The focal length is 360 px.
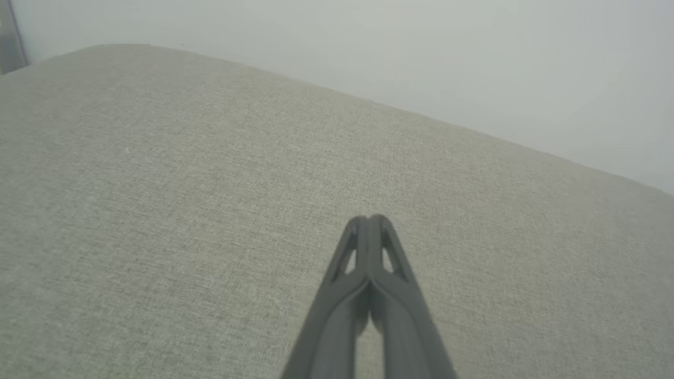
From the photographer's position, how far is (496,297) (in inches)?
8.95

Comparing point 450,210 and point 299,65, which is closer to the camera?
point 450,210

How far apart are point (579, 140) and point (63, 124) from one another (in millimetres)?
751

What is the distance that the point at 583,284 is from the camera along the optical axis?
0.812 ft

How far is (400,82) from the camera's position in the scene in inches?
25.16

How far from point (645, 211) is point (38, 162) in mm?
567

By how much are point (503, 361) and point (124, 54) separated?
50.7cm

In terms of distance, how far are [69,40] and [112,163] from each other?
0.66 m

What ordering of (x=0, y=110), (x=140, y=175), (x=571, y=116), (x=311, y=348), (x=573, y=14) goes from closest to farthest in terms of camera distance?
(x=311, y=348), (x=140, y=175), (x=0, y=110), (x=573, y=14), (x=571, y=116)

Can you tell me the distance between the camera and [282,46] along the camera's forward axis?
653 millimetres

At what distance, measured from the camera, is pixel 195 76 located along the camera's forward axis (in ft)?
1.38

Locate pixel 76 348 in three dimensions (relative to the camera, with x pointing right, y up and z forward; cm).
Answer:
(-12.2, -7.5, 17.4)

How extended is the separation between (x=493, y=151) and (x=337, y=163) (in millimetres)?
208

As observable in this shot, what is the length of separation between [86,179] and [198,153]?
0.07 metres

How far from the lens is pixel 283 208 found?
26.1cm

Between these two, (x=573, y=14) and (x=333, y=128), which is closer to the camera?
(x=333, y=128)

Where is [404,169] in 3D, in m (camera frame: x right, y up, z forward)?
(0.064, 0.019, 0.327)

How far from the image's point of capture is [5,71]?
75.6 cm

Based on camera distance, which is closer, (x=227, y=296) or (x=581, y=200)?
(x=227, y=296)

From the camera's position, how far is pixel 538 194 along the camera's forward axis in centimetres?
33.8

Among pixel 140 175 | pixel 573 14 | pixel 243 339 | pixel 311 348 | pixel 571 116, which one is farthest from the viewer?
pixel 571 116

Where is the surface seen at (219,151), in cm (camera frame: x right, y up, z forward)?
(-9.4, 3.1, 30.3)

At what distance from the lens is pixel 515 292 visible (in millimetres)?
233
